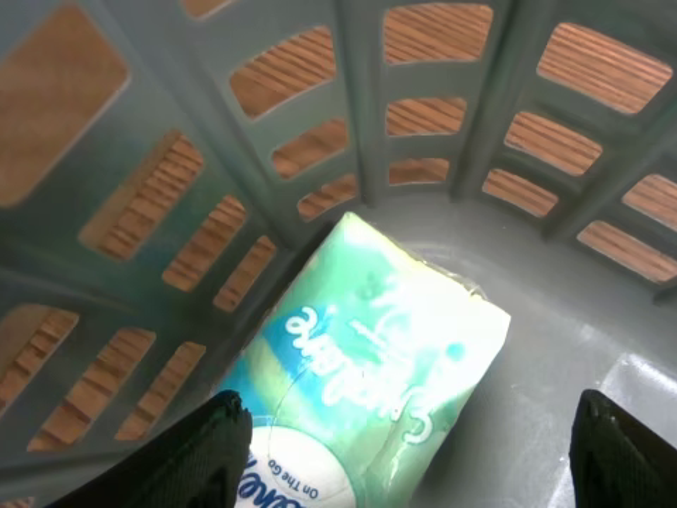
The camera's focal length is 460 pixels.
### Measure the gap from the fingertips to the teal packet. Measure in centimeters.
Around 1.7 centimeters.

